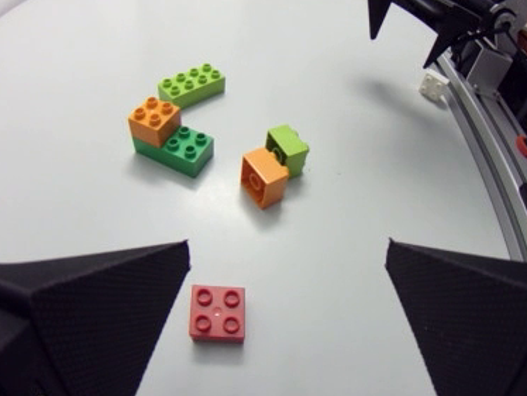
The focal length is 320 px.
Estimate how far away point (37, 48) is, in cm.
34.9
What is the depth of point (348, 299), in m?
0.201
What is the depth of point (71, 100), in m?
0.285
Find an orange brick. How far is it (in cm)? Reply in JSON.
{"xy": [154, 120], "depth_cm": 22.5}
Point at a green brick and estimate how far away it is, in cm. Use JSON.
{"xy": [185, 152], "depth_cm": 23.5}
